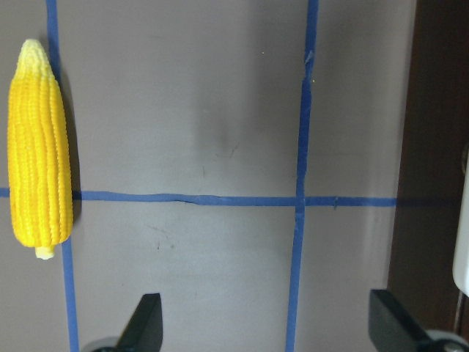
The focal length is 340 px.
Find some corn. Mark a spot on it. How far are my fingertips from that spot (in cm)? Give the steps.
Where the fingertips would meet: pixel (262, 299), depth ≈ 16.0 cm
Corn: pixel (38, 142), depth ≈ 29.7 cm
Ahead = object depth - fingertip depth = 29.7 - 16.0 = 13.7 cm
Right of the fingertips ≈ -18.5 cm
Down from the fingertips ≈ -8.8 cm
Straight-line distance = √(ahead² + right² + down²) = √(13.7² + (-18.5)² + (-8.8)²) = 24.6 cm
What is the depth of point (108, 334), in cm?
38.1
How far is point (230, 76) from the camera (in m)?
0.33
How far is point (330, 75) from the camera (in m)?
0.33
